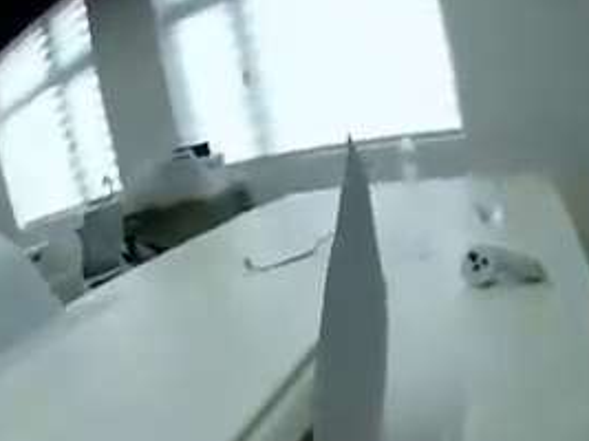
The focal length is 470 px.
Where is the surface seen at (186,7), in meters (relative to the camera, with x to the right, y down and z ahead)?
(-0.682, -1.425, 2.761)

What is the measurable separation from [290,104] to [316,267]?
1905mm

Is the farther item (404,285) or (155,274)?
(155,274)

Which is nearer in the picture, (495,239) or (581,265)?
(581,265)

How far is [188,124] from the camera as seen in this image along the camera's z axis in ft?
9.65

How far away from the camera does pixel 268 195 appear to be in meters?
2.82

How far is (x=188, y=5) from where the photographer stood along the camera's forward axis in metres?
2.75

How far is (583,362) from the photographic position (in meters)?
0.40

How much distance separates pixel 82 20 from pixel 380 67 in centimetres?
231.8

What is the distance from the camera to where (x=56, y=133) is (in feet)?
11.49

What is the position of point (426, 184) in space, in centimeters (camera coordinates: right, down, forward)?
(50.5, -15.5, 175.2)

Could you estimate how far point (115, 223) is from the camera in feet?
8.38

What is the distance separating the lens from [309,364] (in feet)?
0.74

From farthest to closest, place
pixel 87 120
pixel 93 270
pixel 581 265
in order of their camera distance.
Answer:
pixel 87 120
pixel 93 270
pixel 581 265

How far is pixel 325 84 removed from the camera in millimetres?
2534

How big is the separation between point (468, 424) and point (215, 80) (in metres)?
2.74

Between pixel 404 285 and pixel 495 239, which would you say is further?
pixel 495 239

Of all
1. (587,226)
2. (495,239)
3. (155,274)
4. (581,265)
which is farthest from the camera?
(587,226)

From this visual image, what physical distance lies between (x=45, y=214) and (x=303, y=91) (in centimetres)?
263.2

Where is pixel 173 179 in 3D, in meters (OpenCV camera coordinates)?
(-0.661, -0.244, 2.513)

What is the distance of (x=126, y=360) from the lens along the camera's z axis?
0.27m

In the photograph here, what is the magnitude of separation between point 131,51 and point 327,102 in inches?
58.08

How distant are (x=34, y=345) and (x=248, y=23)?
2.63 metres
